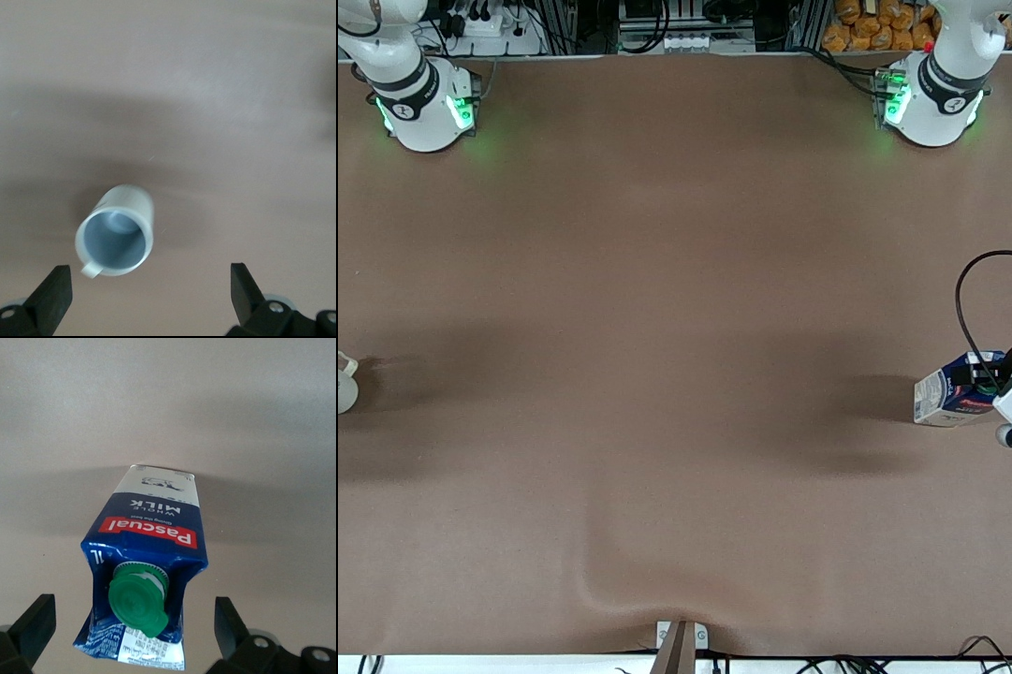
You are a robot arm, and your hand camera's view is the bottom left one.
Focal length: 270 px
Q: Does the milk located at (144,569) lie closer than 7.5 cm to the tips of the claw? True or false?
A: true
